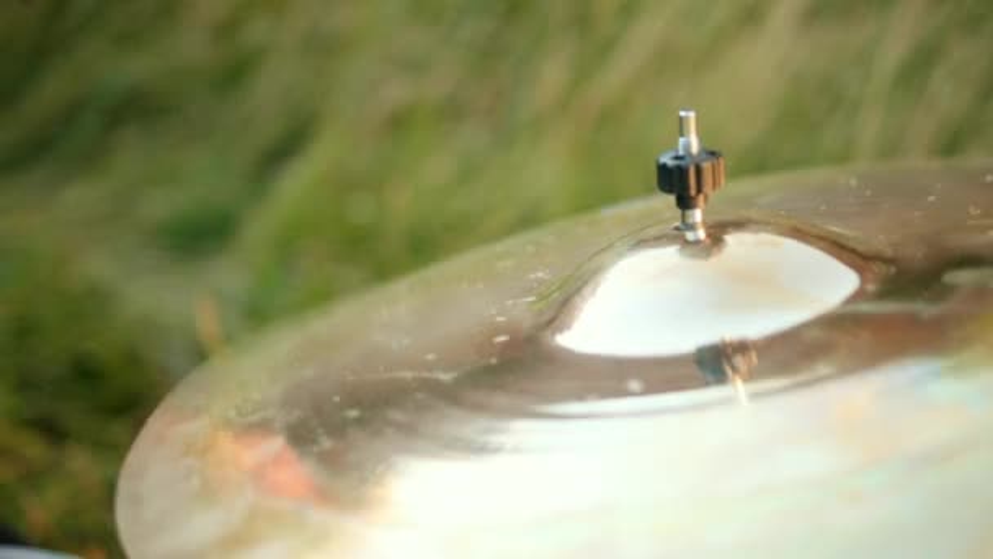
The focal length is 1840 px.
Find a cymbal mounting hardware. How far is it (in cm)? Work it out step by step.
Pixel: (691, 177)
Edge pixels: (686, 110), (694, 241)
Apparent size = sqrt((694 - 686)**2 + (241 - 110)**2) = 131 px
Physical size ~ 4.9 cm
Depth = focal length * physical size / apparent size = 1840 * 4.9 / 131 = 68.8 cm
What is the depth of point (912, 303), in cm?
66.5
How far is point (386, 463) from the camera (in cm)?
64.9
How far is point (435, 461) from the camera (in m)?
0.642
